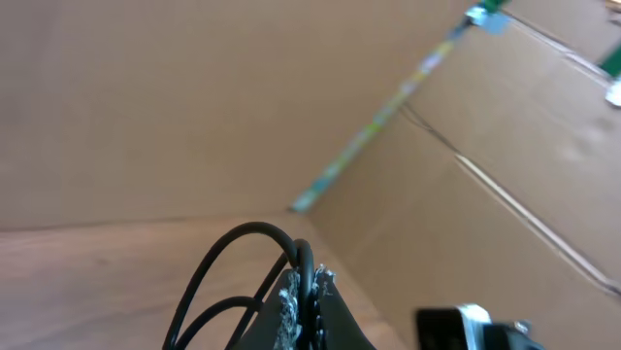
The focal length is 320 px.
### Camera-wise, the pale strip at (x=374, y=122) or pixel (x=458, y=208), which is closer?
pixel (x=458, y=208)

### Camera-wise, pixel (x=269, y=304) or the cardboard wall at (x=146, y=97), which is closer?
pixel (x=269, y=304)

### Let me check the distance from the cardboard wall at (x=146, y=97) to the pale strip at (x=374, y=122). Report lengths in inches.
24.5

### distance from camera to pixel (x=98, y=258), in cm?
47.1

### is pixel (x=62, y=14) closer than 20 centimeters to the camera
no

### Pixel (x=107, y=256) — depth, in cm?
48.2

